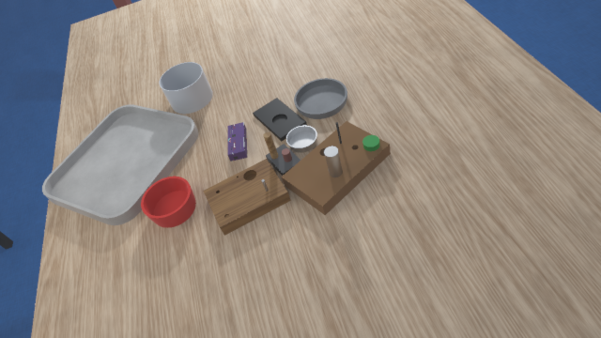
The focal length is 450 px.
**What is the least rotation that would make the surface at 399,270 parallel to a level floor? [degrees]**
0°

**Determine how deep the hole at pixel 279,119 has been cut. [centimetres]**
0.5cm

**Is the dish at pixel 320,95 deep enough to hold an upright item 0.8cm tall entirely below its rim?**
Yes

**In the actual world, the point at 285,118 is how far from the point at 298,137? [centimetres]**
6.7cm

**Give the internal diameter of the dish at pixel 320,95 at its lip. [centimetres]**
10.4cm

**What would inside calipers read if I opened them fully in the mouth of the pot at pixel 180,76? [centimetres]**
9.7cm

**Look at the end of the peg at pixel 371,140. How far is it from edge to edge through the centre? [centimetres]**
3.0cm

